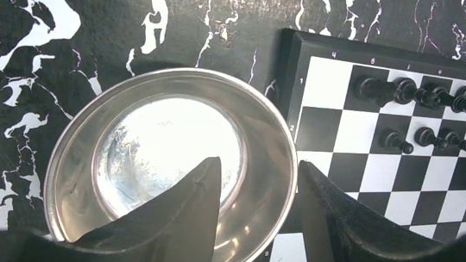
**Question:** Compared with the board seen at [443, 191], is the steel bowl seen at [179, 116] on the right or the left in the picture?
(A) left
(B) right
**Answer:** (A)

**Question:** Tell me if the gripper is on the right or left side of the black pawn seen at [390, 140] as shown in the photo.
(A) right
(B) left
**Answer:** (B)

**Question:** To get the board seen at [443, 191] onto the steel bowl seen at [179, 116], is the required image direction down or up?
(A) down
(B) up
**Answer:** (B)

